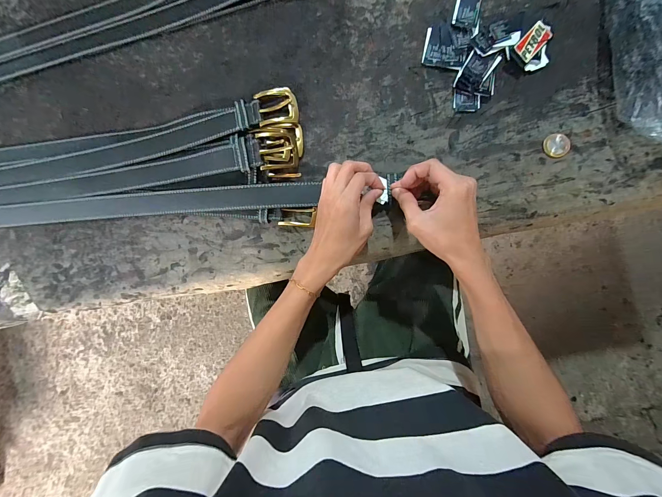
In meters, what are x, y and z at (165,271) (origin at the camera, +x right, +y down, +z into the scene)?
(-0.241, 0.034, 0.420)

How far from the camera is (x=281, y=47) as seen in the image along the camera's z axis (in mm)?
408

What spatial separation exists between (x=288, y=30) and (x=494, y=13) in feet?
0.894

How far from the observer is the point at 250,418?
33.9cm

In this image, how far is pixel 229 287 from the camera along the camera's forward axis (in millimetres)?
435

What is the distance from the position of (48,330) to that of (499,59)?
184.0 cm

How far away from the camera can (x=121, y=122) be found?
1.434 feet

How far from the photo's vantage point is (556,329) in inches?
43.25

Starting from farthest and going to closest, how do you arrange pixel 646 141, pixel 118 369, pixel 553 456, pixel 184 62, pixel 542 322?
pixel 118 369
pixel 542 322
pixel 184 62
pixel 646 141
pixel 553 456

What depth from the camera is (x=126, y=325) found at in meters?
1.264

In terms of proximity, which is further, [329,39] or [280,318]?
[329,39]

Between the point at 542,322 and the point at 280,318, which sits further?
the point at 542,322

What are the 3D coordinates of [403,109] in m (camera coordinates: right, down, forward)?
(0.096, -0.185, 0.385)

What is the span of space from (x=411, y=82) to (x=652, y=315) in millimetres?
1331

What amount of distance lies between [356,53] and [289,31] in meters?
0.102

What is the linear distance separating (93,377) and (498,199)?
167.2 centimetres

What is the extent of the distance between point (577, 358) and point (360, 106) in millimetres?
1284

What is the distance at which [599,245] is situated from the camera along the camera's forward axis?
105.9 cm

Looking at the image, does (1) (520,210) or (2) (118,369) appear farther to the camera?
(2) (118,369)

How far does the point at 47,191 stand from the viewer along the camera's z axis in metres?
0.448

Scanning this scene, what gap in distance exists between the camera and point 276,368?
0.351m

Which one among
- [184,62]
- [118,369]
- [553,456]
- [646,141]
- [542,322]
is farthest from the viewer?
[118,369]

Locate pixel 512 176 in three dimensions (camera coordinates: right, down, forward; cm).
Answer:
(22.7, -9.0, 36.3)
